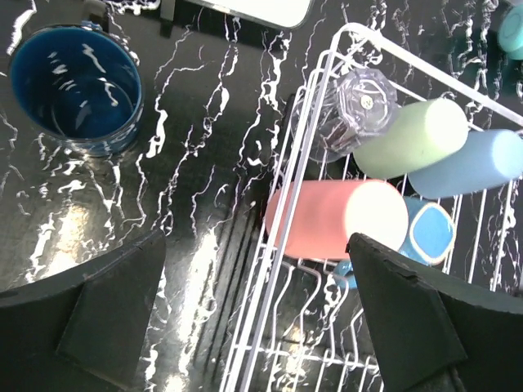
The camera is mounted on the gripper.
Checking the surface at column 118, row 311 against the navy mug at column 75, row 85, the farther from the camera turns out to be the navy mug at column 75, row 85.
The distance between the lens and the rack at column 327, row 73 is 271 millimetres.
The real-world distance between the rack at column 327, row 73 and the navy mug at column 75, row 85 is approximately 230 millimetres.
The surface at column 114, row 79 lies at roughly 300 millimetres from the camera.
From the viewpoint of this photo, the surface at column 449, row 311 is 73 millimetres away.
Of the surface at column 505, row 61 and the surface at column 239, row 180, the camera is farther from the surface at column 505, row 61.
